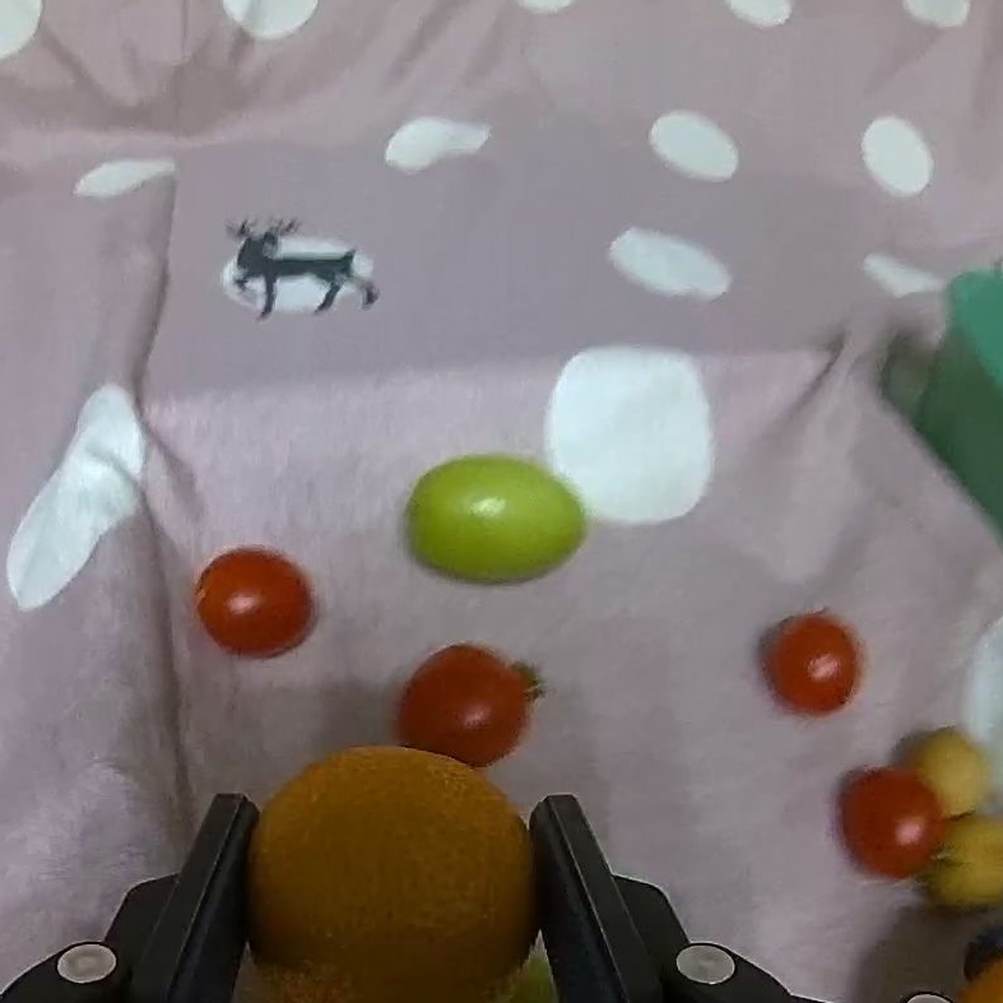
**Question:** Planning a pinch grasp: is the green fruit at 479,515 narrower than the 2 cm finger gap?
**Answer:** No.

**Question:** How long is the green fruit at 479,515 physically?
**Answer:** Roughly 5.1 cm.

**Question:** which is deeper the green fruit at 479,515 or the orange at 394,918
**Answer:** The green fruit.

